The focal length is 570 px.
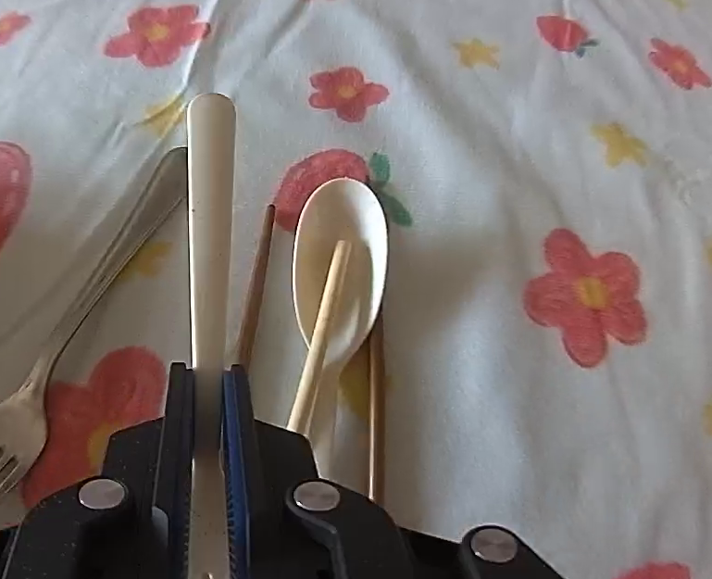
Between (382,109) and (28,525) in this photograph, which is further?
(382,109)

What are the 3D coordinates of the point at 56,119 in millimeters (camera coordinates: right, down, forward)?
(-139, -81, 235)

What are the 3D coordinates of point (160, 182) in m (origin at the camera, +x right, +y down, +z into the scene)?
(-0.079, -0.043, 0.220)

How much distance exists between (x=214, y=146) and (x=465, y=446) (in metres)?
0.123

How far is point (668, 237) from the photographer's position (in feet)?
0.738

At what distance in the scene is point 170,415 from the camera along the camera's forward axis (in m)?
0.098

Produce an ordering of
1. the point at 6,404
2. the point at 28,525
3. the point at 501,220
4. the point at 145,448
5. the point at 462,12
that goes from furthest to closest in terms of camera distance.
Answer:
the point at 462,12 > the point at 501,220 > the point at 6,404 > the point at 145,448 > the point at 28,525

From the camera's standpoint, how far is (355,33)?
0.271 m

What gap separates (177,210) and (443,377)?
0.119 metres

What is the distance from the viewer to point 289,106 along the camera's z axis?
0.798ft

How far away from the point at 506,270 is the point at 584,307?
0.113 feet

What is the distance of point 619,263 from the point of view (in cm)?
21.7

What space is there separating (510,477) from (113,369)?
0.456 ft

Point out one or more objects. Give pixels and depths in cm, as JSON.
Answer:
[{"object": "pale chopstick", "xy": [316, 349], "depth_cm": 18.3}]

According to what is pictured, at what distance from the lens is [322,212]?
19.8 centimetres

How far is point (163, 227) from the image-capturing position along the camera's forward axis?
0.210m

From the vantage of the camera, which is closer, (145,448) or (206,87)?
(145,448)

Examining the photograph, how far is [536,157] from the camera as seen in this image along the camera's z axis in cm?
23.9
